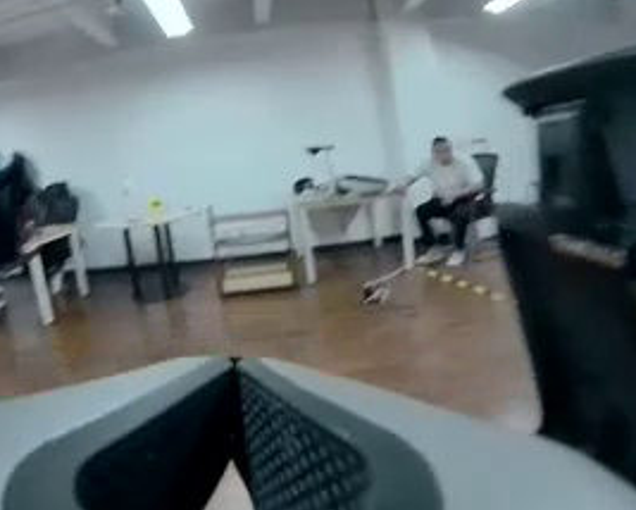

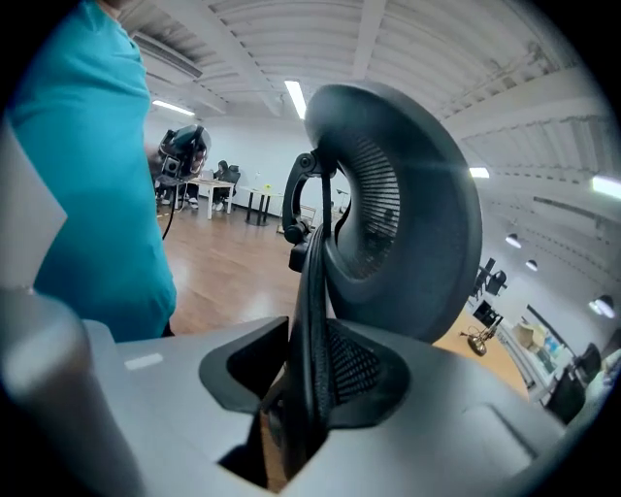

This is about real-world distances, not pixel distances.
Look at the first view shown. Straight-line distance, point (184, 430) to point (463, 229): 390.5cm.
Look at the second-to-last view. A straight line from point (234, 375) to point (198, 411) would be 1.6cm long.
